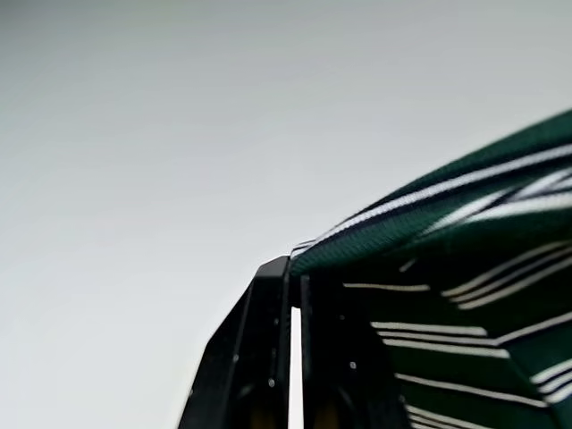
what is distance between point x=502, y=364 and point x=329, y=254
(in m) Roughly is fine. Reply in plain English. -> distance from point x=502, y=364 to point x=329, y=254 is roughly 0.14 metres
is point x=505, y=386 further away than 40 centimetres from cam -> No.
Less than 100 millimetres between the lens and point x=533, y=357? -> No.
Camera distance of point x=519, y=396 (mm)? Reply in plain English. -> The depth of point x=519, y=396 is 148 millimetres.
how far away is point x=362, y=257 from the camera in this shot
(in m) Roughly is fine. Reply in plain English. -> The camera is separated from point x=362, y=257 by 0.08 metres.
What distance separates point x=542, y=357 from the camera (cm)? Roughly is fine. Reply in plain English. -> Point x=542, y=357 sits 15 centimetres from the camera.
